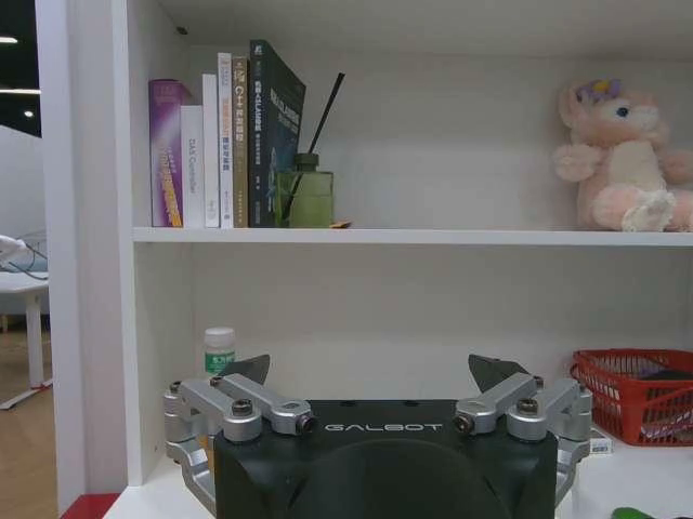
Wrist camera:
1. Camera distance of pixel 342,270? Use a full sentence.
The camera depth at pixel 342,270 is 0.798 metres.
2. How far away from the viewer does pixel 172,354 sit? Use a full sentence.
From the viewpoint of this photo, pixel 172,354 is 0.680 metres away.
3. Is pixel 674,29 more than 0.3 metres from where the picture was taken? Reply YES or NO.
YES
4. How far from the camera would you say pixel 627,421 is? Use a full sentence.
The camera's distance to pixel 627,421 comes out to 0.677 metres.
